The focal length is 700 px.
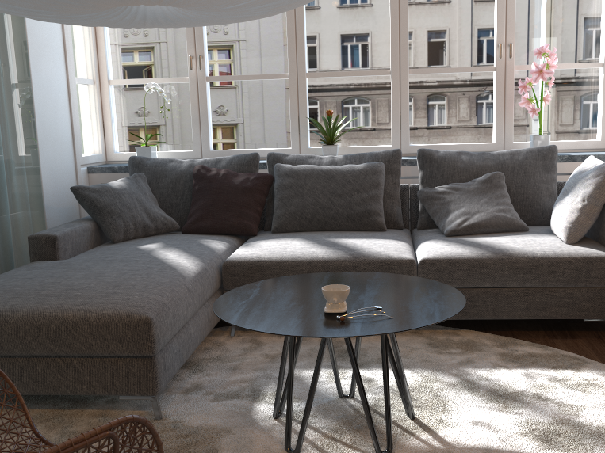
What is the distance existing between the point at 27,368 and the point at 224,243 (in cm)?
144

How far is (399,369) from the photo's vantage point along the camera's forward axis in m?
2.39

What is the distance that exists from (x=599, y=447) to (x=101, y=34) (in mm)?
4084

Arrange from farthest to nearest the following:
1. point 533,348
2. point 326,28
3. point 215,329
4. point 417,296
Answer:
point 326,28, point 215,329, point 533,348, point 417,296

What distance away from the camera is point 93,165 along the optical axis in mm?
4835

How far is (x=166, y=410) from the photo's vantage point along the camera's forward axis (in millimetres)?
2638

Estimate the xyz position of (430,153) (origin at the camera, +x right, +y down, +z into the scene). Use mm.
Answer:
(765, -436, 4166)

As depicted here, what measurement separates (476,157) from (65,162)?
2.51 meters

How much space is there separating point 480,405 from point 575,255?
108cm

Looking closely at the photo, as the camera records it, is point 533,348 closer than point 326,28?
Yes

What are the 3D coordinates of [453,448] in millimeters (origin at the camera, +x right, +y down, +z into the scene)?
(489, 719, 2229)

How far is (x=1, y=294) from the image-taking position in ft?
9.14

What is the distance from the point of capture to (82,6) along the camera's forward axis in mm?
2262

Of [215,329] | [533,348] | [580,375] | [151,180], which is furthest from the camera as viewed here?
[151,180]

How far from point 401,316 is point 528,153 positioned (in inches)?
91.8

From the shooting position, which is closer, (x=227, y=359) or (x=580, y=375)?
(x=580, y=375)

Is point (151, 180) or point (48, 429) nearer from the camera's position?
point (48, 429)

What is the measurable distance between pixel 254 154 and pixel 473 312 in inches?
67.4

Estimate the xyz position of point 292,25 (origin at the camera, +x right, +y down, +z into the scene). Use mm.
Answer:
(-67, -1338, 4724)

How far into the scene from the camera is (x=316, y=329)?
2.02 metres

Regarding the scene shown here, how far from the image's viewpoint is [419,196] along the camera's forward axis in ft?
13.2

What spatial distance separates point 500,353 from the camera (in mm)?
3111

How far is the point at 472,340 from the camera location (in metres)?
3.33
